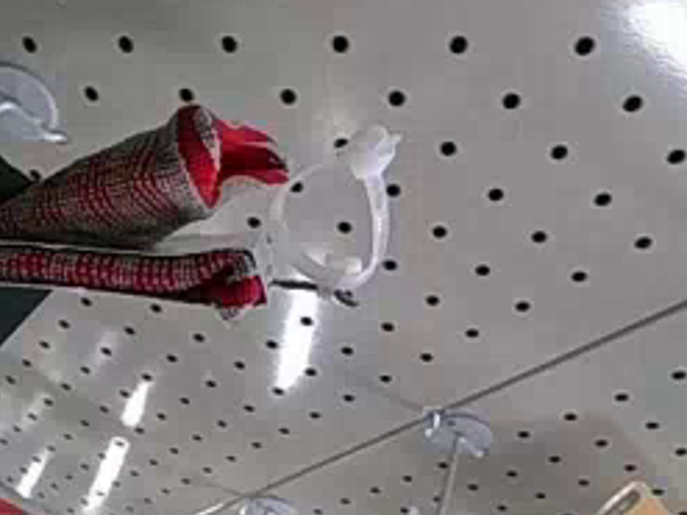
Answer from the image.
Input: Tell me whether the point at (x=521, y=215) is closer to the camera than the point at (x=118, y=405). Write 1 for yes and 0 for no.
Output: 1
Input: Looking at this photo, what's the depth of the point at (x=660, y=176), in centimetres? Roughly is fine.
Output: 23
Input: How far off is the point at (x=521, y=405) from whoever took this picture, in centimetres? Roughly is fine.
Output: 33
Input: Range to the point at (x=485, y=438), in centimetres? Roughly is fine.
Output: 35
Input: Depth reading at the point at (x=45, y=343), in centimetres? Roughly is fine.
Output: 35
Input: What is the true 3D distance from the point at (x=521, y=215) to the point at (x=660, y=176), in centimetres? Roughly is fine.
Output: 5
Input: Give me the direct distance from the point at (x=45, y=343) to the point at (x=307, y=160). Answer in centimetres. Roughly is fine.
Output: 22
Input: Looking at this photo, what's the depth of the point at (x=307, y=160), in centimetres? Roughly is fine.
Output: 25
